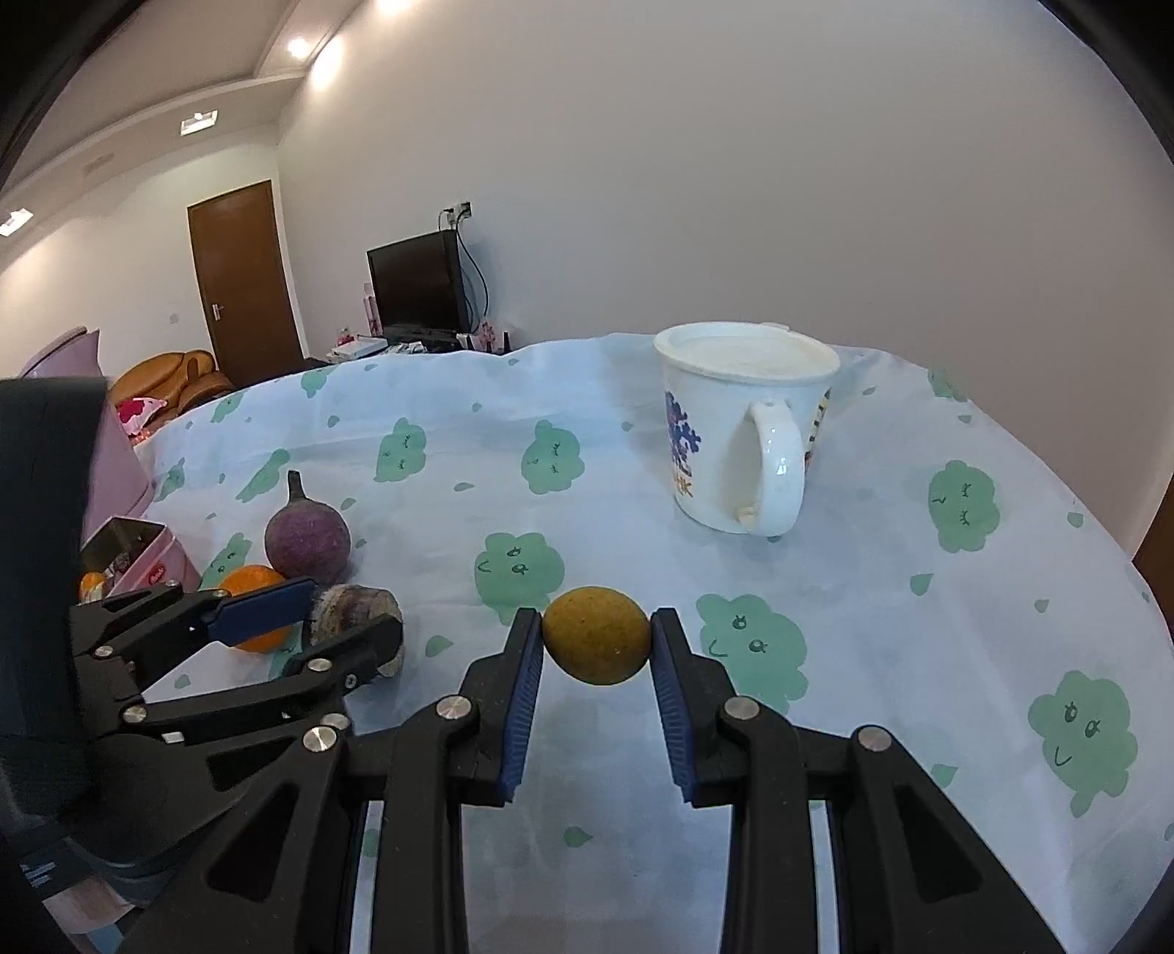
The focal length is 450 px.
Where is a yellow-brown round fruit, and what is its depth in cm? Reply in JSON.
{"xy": [596, 637], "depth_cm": 10.9}
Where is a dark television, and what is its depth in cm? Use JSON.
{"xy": [417, 282], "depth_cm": 166.3}
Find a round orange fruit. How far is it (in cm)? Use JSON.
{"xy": [250, 577], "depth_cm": 17.5}
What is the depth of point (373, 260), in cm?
179.0
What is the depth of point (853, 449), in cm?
26.1
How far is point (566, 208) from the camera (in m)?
1.218
